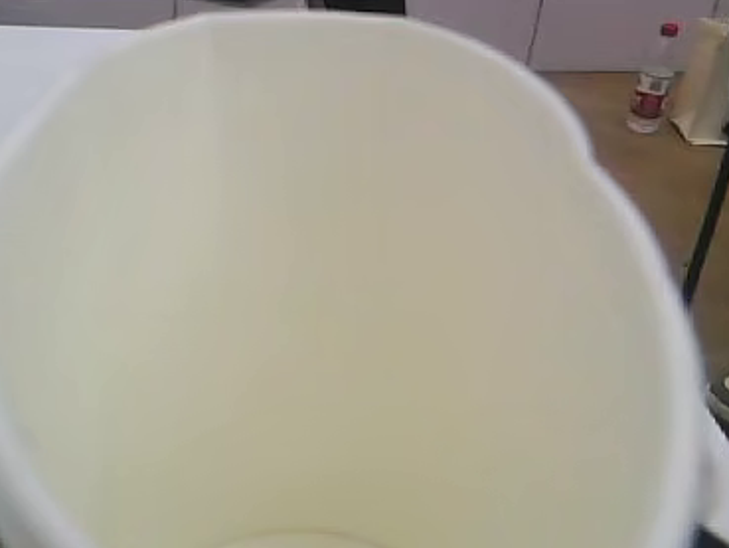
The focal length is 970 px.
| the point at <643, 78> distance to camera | 1.92 m |
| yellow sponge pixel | yellow sponge not visible |
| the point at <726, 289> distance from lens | 1.50 m |
